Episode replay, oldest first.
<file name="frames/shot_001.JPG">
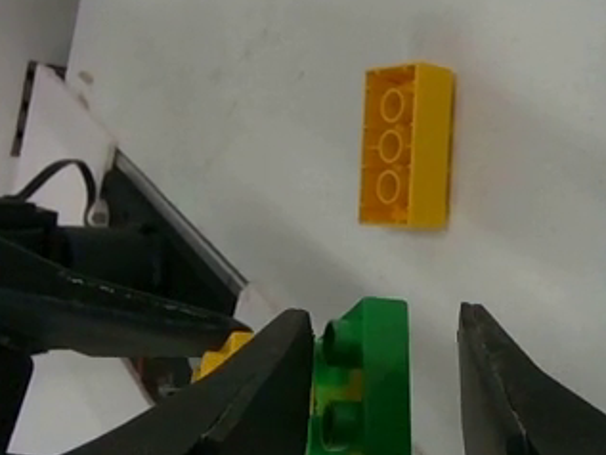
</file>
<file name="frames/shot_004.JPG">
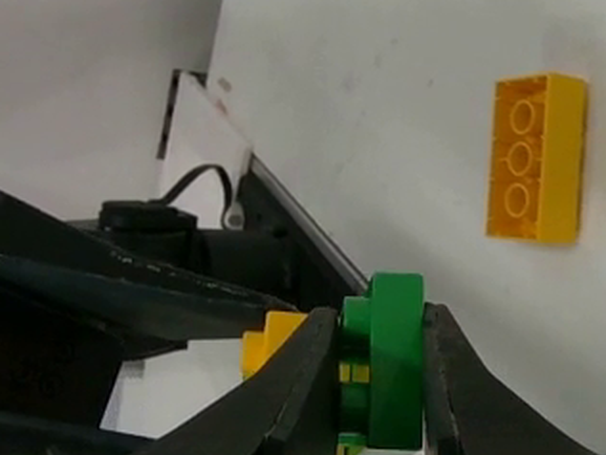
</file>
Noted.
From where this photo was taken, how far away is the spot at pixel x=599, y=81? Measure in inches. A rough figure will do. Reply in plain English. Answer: From the lens, the spot at pixel x=599, y=81 is about 11 inches away.
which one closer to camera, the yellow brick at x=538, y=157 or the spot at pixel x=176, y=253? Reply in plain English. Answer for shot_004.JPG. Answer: From the camera's viewpoint, the closer of the yellow brick at x=538, y=157 and the spot at pixel x=176, y=253 is the yellow brick at x=538, y=157.
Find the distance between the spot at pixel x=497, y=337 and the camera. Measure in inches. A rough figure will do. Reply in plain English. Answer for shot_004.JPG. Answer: The spot at pixel x=497, y=337 lies at roughly 13 inches from the camera.
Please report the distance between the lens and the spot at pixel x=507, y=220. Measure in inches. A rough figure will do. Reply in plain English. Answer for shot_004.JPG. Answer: The spot at pixel x=507, y=220 appears at a camera distance of 11 inches.
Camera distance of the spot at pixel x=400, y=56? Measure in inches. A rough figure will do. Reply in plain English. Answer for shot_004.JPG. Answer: The spot at pixel x=400, y=56 sits 16 inches from the camera.
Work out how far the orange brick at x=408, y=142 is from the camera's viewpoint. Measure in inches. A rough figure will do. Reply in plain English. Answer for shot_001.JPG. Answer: The orange brick at x=408, y=142 sits 11 inches from the camera.
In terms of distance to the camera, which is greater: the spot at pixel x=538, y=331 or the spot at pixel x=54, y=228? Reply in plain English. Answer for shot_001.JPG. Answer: In terms of distance to the camera, between the spot at pixel x=538, y=331 and the spot at pixel x=54, y=228 the larger belongs to the spot at pixel x=54, y=228.
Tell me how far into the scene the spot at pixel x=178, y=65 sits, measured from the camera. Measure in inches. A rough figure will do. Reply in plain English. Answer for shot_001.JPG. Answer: The distance from the camera to the spot at pixel x=178, y=65 is 19 inches.
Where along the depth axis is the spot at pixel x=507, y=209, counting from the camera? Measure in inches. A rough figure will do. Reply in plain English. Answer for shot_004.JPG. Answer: The estimated depth of the spot at pixel x=507, y=209 from the camera is 11 inches.
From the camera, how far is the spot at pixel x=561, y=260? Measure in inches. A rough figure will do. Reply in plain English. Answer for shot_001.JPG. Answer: Judging by eye, the spot at pixel x=561, y=260 is 10 inches from the camera.
